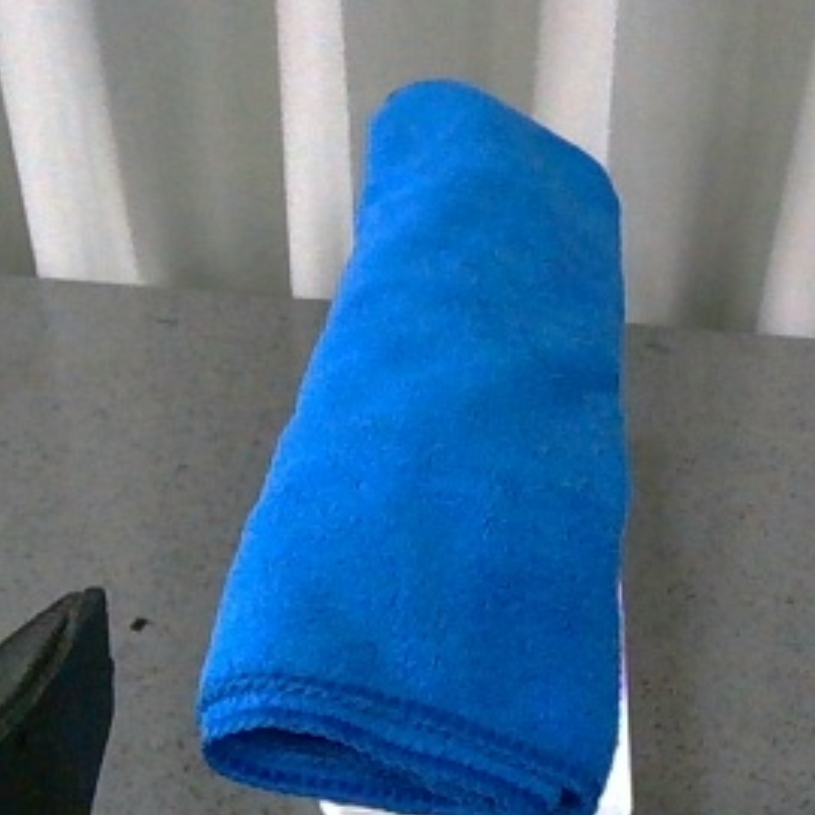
the towel located at (412, 656) depth estimate ... 11.1 in
width across the towel located at (412, 656) ... 3.9 in
